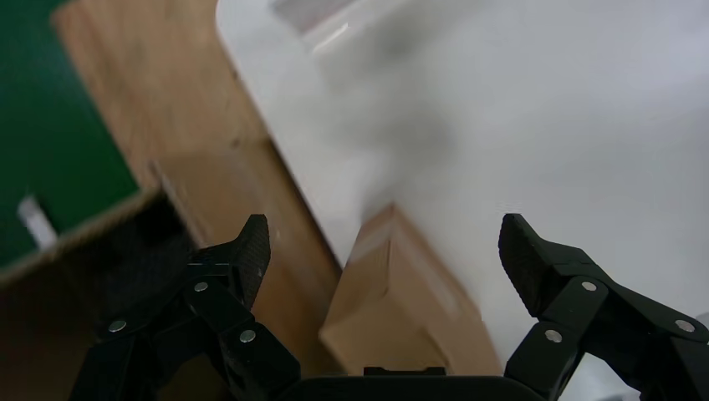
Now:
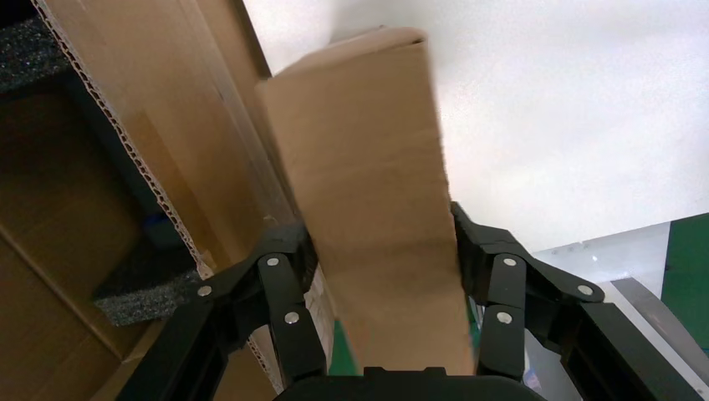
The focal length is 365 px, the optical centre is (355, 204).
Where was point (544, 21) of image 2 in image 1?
[507, 170]
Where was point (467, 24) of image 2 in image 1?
[449, 183]
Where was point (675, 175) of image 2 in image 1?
[668, 262]
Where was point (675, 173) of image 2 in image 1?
[667, 260]
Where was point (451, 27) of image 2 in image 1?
[438, 187]
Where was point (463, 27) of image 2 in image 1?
[446, 185]
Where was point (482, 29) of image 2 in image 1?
[461, 184]
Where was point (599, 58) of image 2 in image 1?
[559, 187]
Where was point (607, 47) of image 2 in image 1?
[563, 178]
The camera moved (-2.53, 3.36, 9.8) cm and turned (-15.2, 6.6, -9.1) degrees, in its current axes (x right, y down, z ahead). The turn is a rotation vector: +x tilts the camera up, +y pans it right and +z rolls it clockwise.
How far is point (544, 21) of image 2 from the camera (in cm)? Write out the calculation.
In image 1: (507, 170)
Lens distortion: small
Without the rotation = (507, 170) rotated by (15.2, -6.6, 9.1) degrees = (477, 94)
Parallax in y = 94 - 21 = 73 px
Pixels from centre = 94 - 204 = -110 px
Depth = (focal length * move down - pixels from centre * move ahead) / parallax = (365 * 3.36 - (-110) * 9.8) / 73 = (1226.4 - (-1078)) / 73 = 2304.4 / 73 = 31.6 cm
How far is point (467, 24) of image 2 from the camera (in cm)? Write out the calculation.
In image 1: (449, 183)
Lens distortion: small
Without the rotation = (449, 183) rotated by (15.2, -6.6, 9.1) degrees = (418, 97)
Parallax in y = 97 - 24 = 73 px
Pixels from centre = 97 - 204 = -107 px
Depth = (focal length * move down - pixels from centre * move ahead) / parallax = (365 * 3.36 - (-107) * 9.8) / 73 = (1226.4 - (-1048.6)) / 73 = 2275 / 73 = 31.2 cm
